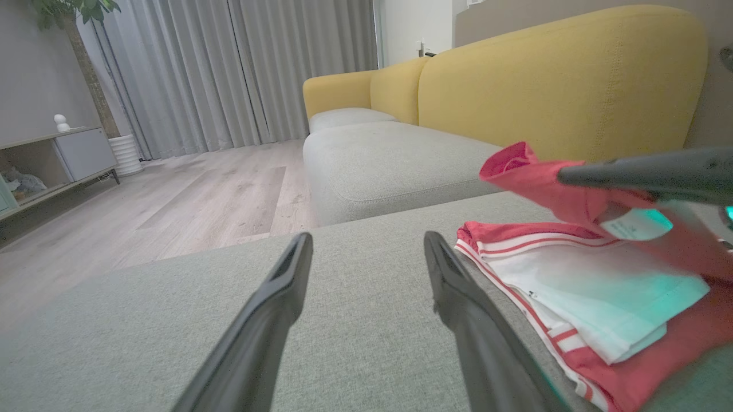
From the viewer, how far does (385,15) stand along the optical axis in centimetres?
276.2

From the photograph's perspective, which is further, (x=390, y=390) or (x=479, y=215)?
(x=479, y=215)

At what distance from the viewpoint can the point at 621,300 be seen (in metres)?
0.180

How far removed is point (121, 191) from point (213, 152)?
1.244 m

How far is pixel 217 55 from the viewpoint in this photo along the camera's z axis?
3015mm

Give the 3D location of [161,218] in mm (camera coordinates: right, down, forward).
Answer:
(-1128, 4, 1513)

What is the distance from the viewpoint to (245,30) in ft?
9.753

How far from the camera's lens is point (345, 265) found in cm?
29.4

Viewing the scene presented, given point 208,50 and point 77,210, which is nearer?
point 77,210

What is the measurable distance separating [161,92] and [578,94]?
385.4 cm

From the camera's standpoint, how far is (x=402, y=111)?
5.886ft

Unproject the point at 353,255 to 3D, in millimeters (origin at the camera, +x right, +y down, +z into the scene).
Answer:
(-15, 41, 311)

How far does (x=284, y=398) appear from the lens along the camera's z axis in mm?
172

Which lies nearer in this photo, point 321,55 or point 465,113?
point 465,113

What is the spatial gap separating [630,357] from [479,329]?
0.164 m

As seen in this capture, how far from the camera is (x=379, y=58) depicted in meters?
3.270

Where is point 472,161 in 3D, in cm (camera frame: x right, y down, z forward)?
(25.9, -13.9, 68.4)

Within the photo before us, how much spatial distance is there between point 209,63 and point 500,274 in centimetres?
379.0

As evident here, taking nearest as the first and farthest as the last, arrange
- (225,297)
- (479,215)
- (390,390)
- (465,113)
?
(390,390) → (225,297) → (479,215) → (465,113)

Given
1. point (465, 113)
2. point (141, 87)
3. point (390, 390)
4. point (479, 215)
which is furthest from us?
point (141, 87)

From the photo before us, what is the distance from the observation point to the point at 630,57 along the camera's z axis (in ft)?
1.775

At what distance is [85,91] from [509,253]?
3.611 metres

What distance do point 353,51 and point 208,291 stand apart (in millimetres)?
3604
